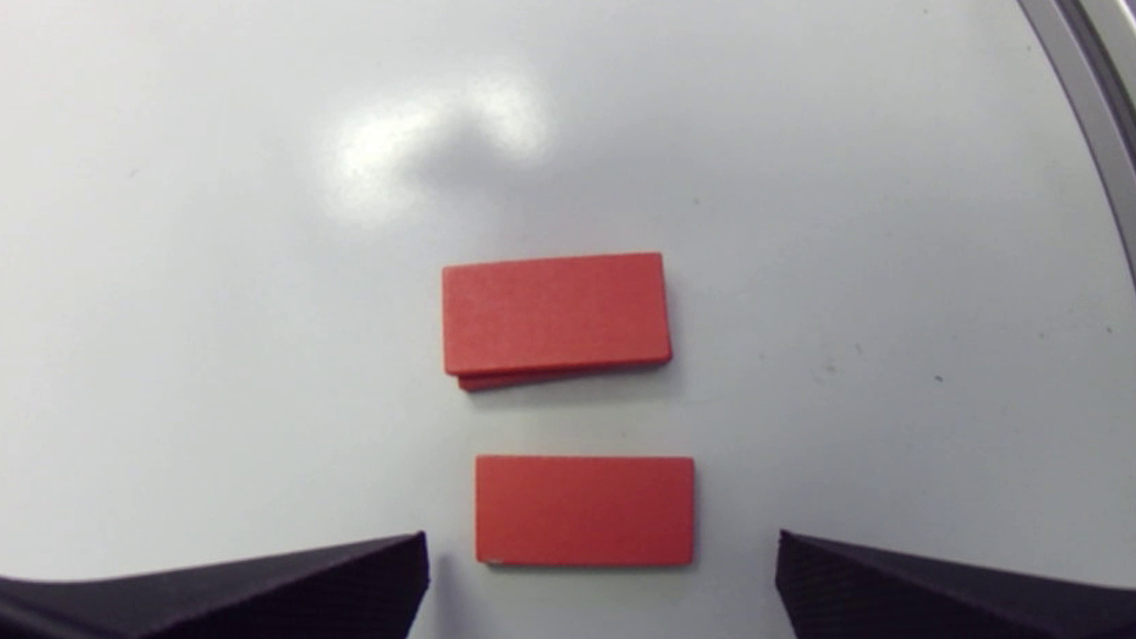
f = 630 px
- What's the actual width across the single red brick? Use mm. A rough figure will do. Use a full sentence.
- The single red brick is roughly 21 mm across.
- Along whichever side is longest, how long is the single red brick? Use mm. A rough figure will do. Use a full sentence.
- The object referred to as the single red brick is roughly 42 mm long.
- Say the depth of the single red brick. Use mm. A rough figure will do. Use a full sentence.
- From the lens, the single red brick is about 117 mm away.
